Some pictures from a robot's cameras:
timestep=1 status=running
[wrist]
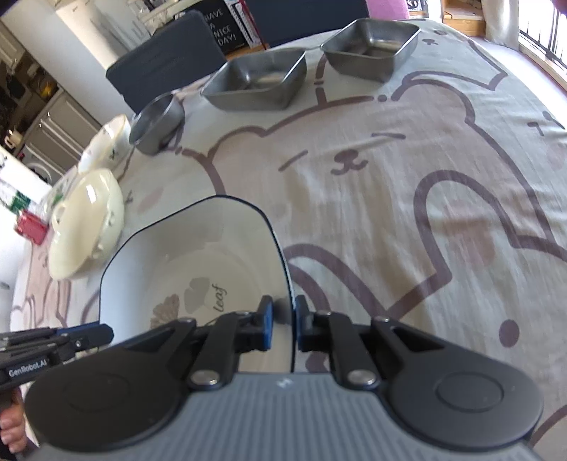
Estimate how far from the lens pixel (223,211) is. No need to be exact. About 18cm.
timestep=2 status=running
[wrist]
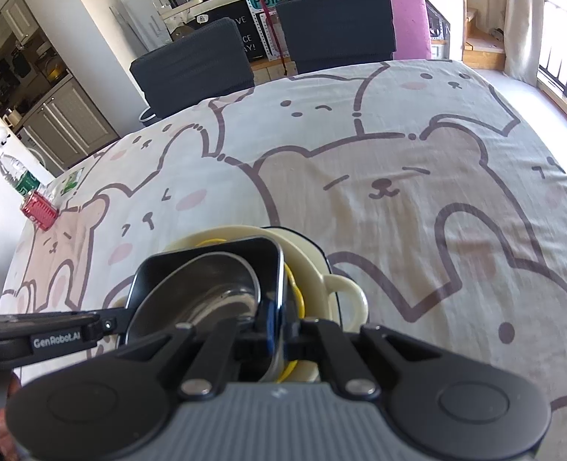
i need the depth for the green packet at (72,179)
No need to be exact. About 55cm.
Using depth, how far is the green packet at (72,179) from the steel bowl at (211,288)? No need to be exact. About 64cm.
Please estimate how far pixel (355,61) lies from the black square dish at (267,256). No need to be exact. About 96cm.
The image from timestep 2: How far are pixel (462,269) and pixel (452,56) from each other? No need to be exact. About 234cm.
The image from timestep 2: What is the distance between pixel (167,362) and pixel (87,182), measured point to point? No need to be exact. About 64cm.
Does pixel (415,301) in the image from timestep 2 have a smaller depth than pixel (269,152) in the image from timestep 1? Yes.
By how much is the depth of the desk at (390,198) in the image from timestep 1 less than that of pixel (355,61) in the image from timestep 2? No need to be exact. 64cm.
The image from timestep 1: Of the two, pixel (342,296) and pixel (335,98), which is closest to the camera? Pixel (342,296).
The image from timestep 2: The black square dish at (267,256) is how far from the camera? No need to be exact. About 17cm.
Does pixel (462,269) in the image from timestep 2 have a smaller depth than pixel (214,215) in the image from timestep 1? No.
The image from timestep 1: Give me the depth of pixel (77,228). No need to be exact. About 33cm.
